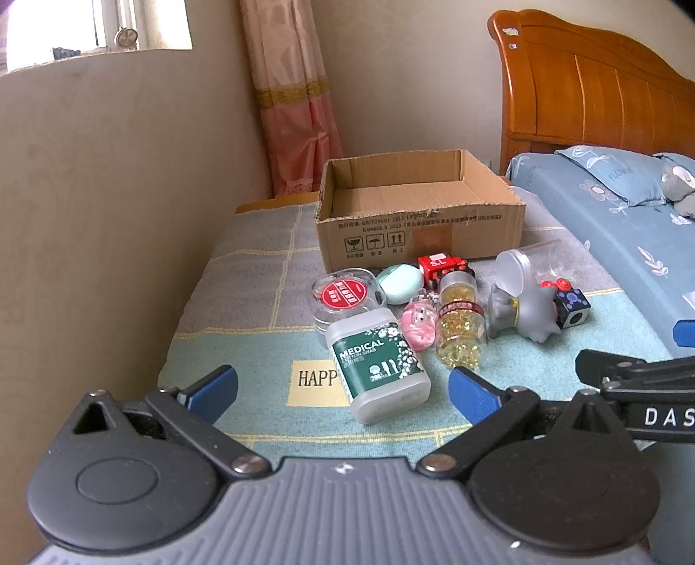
What's the 3D distance the red label at column 346, row 293 to the cardboard box at column 476, row 220? Approximately 177 mm
What's the depth to the red label at column 346, row 293? Approximately 313 mm
I'm wondering whether the red label at column 346, row 293 is less wide than 60 mm. Yes or no? Yes
What's nearer the camera in this picture, the small pink charm or the cardboard box? The small pink charm
